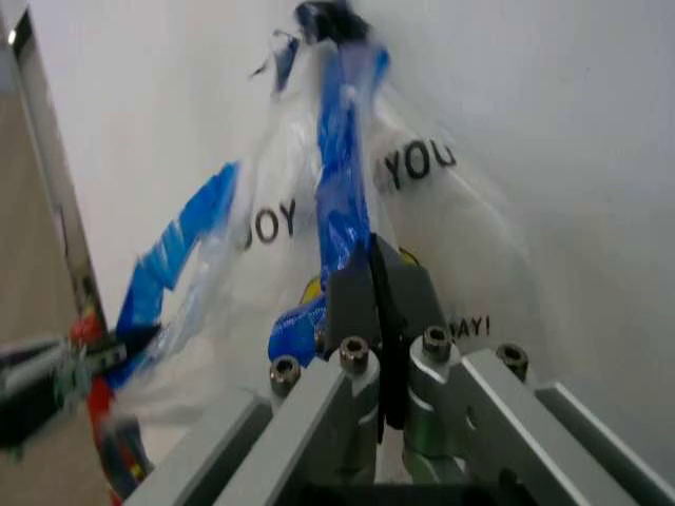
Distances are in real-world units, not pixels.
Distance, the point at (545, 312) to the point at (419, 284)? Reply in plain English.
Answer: Straight-line distance, the point at (545, 312) to the point at (419, 284): 33.5 centimetres.
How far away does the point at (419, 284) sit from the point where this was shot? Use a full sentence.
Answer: From where the picture was taken, the point at (419, 284) is about 11.6 centimetres away.
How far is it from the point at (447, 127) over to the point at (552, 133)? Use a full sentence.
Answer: The 3D distance between the point at (447, 127) and the point at (552, 133) comes to 10.7 centimetres.
